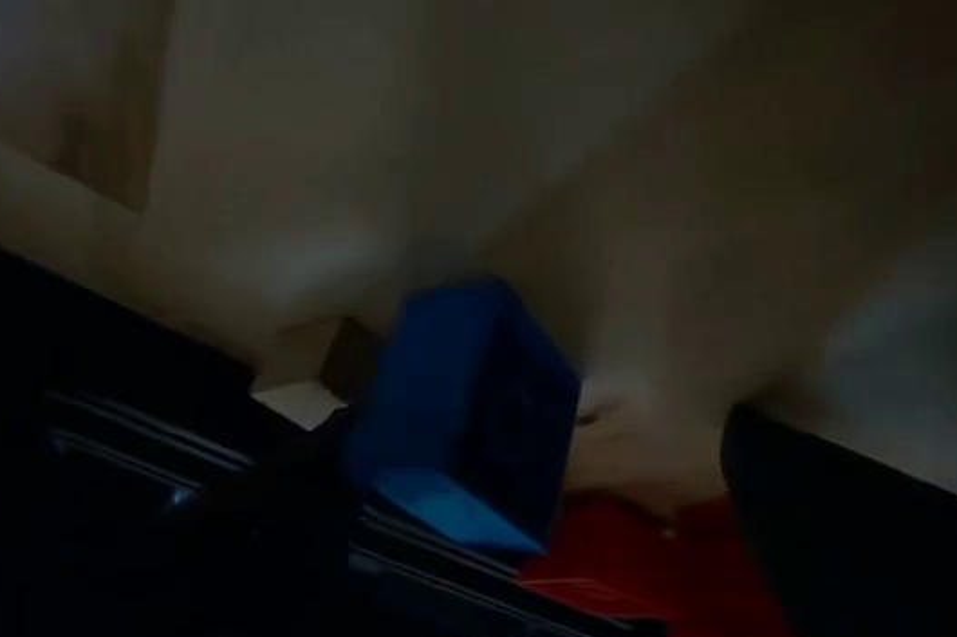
Which sideways direction is toward the blue block at (464,419) for the gripper, left or right?
Options: left | right
Answer:
left
Would you say the blue block at (464,419) is closer to the viewer than the red block at (638,563), or farther from the viewer?
Options: closer | farther
Answer:
closer
Can you tell me if the blue block at (464,419) is right or left of the red block at (638,563) in this shot?
Options: right | left
Answer:
left
If the gripper has to avoid the blue block at (464,419), which way should it move vertically in the image, up or down?
Options: up | down
Answer:
down
